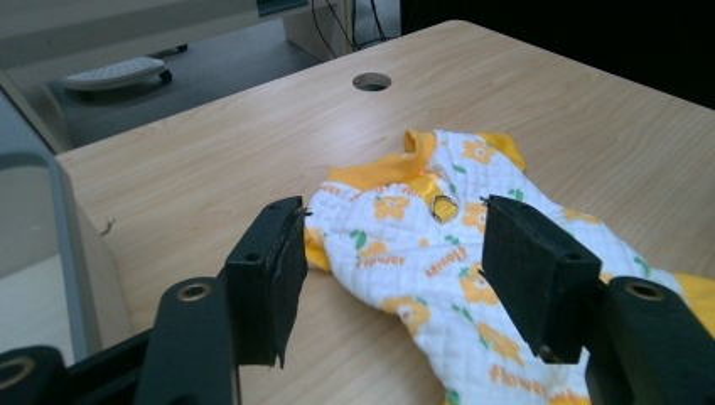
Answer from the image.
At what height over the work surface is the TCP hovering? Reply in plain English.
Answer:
The fingertips are 5.4 inches off the work surface.
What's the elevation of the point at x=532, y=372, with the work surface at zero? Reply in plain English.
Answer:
Measured up from the work surface, the point at x=532, y=372 is at 1.4 inches.
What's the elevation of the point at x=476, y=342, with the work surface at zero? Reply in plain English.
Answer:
Measured up from the work surface, the point at x=476, y=342 is at 1.8 inches.
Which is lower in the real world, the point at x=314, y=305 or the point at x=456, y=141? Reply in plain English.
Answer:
Of the point at x=314, y=305 and the point at x=456, y=141, the point at x=314, y=305 is lower.
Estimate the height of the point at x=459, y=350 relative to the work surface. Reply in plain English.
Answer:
Relative to the work surface, the height of the point at x=459, y=350 is 1.8 inches.
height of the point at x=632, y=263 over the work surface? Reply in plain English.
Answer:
Measured up from the work surface, the point at x=632, y=263 is at 0.8 inches.
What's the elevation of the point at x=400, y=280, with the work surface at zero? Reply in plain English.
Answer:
Measured up from the work surface, the point at x=400, y=280 is at 1.2 inches.
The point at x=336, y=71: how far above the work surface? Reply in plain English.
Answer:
Relative to the work surface, the height of the point at x=336, y=71 is 0.0 inches.
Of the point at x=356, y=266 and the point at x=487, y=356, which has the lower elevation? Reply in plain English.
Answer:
Of the point at x=356, y=266 and the point at x=487, y=356, the point at x=356, y=266 is lower.
